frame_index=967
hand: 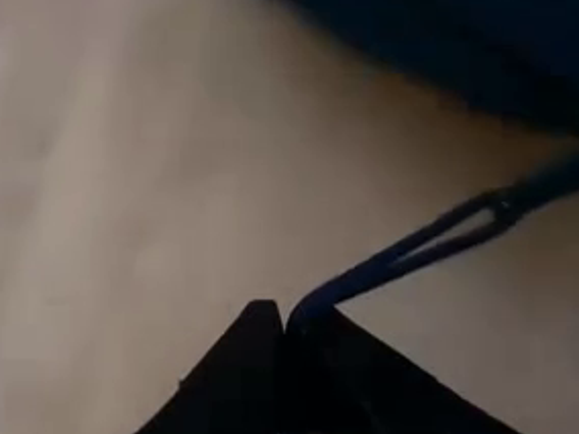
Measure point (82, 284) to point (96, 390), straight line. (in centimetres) Approximately 3.9 centimetres.
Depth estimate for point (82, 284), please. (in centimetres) Around 23.1 centimetres.
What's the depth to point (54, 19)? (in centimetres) Depth: 28.6 centimetres.
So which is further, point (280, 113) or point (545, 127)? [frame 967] Point (280, 113) is farther.
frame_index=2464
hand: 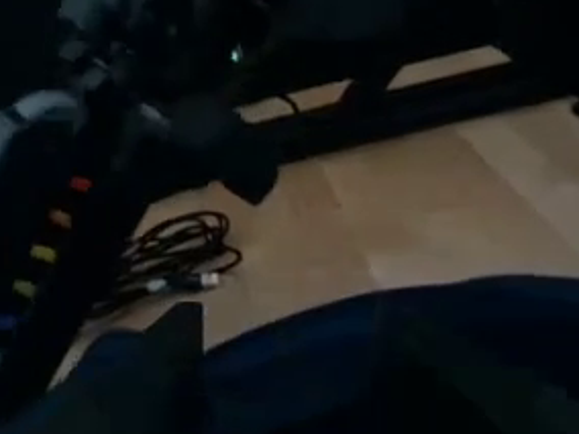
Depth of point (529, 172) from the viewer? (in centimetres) Around 56.3 centimetres.
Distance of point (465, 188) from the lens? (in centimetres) I'd say 55.8 centimetres.
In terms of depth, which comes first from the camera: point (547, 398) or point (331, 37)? Should be point (547, 398).
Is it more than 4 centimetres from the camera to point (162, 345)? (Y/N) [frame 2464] Y
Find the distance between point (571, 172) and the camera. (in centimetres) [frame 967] It's about 18.4 centimetres away.
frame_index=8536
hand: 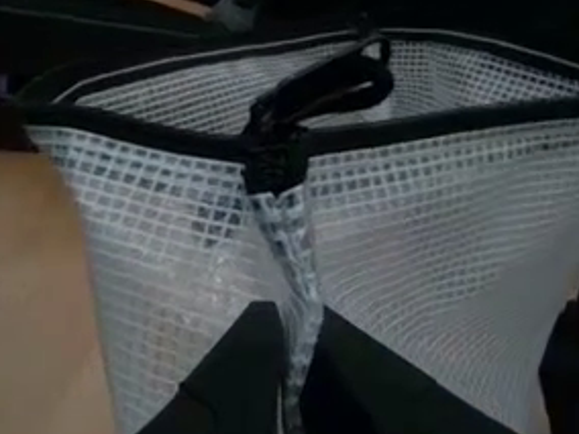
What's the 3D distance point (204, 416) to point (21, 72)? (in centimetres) roughly 40.9 centimetres
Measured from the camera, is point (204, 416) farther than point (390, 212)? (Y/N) N
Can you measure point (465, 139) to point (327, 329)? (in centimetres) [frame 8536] 5.4 centimetres
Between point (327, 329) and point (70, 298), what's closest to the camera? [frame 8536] That's point (327, 329).
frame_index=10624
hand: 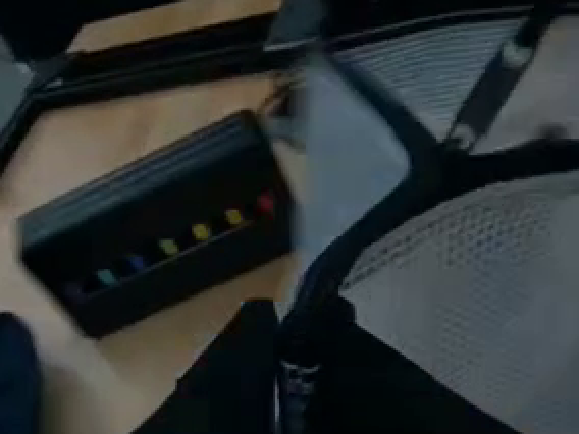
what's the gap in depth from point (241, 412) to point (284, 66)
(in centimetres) Looks like 55.8 centimetres.
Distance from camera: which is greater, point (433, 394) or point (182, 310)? The farther one is point (182, 310).
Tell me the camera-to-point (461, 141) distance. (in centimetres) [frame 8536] I'd estimate 12.7 centimetres.
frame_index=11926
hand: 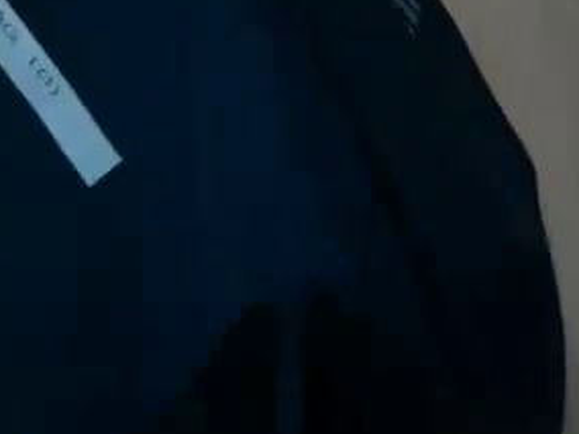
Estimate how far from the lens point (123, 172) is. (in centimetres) It's 14.8 centimetres away.
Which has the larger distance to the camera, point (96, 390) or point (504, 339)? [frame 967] It would be point (96, 390).
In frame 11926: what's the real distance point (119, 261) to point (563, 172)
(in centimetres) My estimate is 15.9 centimetres.
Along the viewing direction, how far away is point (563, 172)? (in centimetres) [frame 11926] Maybe 23.4 centimetres.
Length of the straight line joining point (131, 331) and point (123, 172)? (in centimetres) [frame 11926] Around 3.6 centimetres.
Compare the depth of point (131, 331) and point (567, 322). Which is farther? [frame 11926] Probably point (567, 322).
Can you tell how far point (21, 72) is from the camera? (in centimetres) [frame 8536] 42.0 centimetres.
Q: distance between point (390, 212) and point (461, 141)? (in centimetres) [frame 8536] It's about 1.9 centimetres.
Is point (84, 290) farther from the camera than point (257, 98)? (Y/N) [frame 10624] N
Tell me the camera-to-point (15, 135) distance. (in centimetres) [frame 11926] Roughly 14.9 centimetres from the viewpoint.
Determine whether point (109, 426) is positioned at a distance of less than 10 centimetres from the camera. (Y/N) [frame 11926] N
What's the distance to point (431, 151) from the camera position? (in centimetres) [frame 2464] 62.6 centimetres from the camera.
